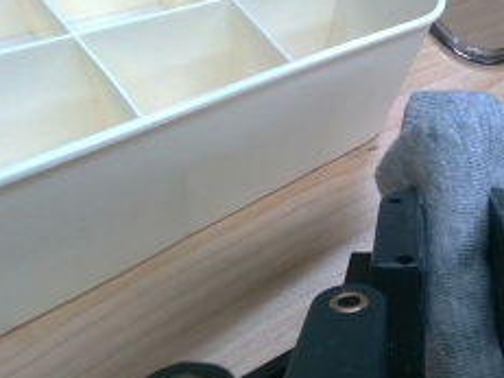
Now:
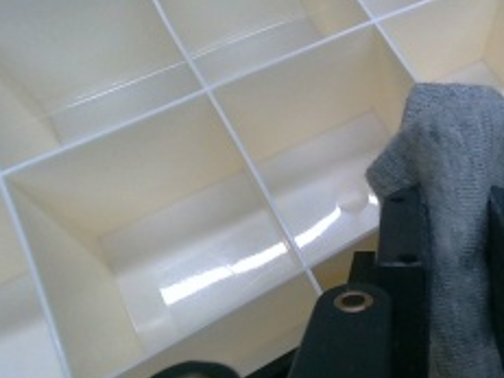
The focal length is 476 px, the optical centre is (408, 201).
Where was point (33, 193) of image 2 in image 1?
out of view
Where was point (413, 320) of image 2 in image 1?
on the gripper
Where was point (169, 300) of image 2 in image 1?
out of view
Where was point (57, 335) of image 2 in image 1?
out of view
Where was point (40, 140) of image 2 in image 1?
out of view
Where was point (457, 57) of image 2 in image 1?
out of view
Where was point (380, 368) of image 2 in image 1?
on the gripper
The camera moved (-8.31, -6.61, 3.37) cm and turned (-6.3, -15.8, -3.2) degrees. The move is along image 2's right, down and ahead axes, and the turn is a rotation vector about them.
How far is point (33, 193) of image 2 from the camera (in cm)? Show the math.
Same point in image 1: out of view, so can't triangulate
Depth by eye ≈ 13.2 cm
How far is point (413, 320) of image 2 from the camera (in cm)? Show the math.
Same point in image 1: it moves with the camera, so can't triangulate
Depth by eye ≈ 7.7 cm
